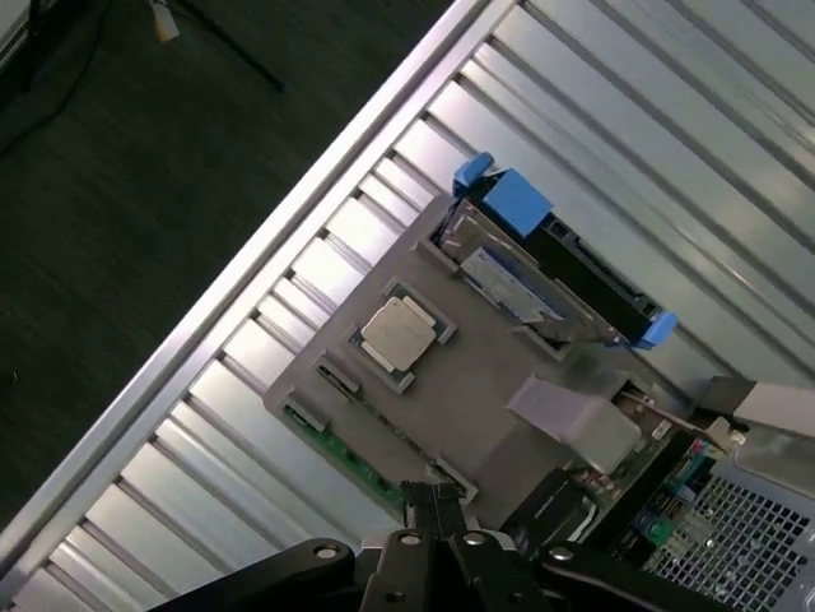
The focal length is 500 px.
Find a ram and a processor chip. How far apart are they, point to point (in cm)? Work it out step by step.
Ram: at (345, 453), depth ~ 35.6 cm
Processor chip: at (401, 334), depth ~ 35.9 cm
Offset in the image plane ~ 9.3 cm
Depth offset = 35.9 - 35.6 = 0.3 cm
Straight-line distance = sqrt(offset in the image plane**2 + depth offset**2) = sqrt(9.3**2 + 0.3**2) = 9.3 cm
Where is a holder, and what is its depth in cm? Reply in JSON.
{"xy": [471, 394], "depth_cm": 37.2}
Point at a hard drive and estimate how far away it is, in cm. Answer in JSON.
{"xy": [504, 277], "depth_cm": 28.3}
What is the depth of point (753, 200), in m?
0.392
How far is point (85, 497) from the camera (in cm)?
36.9
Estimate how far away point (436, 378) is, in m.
0.371
